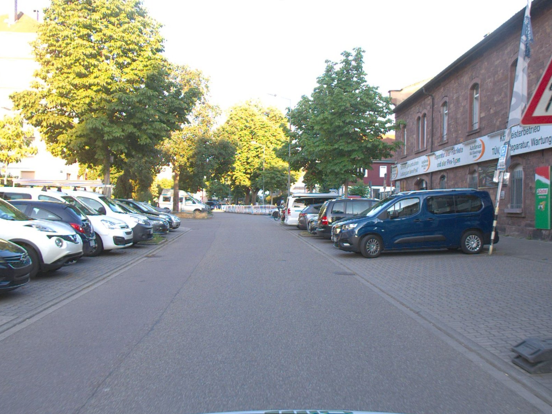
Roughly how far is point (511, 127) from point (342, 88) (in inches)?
325

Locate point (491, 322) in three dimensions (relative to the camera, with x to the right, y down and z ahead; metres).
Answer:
(2.87, 1.47, 7.42)

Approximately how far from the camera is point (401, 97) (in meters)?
41.0

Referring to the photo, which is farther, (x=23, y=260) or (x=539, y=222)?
(x=539, y=222)

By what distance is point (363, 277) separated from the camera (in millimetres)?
12237

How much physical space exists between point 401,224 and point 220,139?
35.2 m

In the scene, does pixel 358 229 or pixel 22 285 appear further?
pixel 358 229

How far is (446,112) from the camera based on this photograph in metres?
30.0

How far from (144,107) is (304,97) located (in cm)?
1918

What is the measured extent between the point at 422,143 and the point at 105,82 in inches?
827

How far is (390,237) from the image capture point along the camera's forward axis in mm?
15833

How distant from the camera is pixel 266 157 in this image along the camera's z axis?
70.3m

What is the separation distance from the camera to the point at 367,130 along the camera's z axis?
2557 cm

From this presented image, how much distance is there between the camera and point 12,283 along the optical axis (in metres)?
8.46

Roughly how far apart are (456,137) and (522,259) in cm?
1498

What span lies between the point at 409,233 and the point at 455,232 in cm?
135

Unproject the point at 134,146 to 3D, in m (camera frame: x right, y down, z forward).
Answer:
(-5.64, -2.28, 22.15)

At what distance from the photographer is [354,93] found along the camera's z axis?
2594 cm

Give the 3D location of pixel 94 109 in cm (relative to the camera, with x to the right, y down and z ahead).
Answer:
(-694, -356, 2126)

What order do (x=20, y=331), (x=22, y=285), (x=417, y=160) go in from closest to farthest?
1. (x=20, y=331)
2. (x=22, y=285)
3. (x=417, y=160)

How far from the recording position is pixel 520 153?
2028cm

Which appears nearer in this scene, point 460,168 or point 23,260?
point 23,260

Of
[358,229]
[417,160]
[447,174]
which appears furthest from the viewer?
[417,160]
